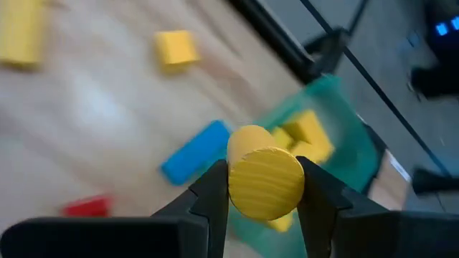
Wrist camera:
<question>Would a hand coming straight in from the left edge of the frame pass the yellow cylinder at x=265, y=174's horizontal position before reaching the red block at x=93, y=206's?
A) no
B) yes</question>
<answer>A</answer>
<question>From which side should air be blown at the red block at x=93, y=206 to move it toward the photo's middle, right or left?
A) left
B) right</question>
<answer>A</answer>
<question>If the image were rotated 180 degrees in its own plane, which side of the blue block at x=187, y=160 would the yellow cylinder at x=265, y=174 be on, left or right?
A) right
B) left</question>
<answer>B</answer>
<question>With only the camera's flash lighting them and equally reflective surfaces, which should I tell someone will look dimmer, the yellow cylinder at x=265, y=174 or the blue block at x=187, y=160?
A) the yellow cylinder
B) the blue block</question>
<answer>B</answer>
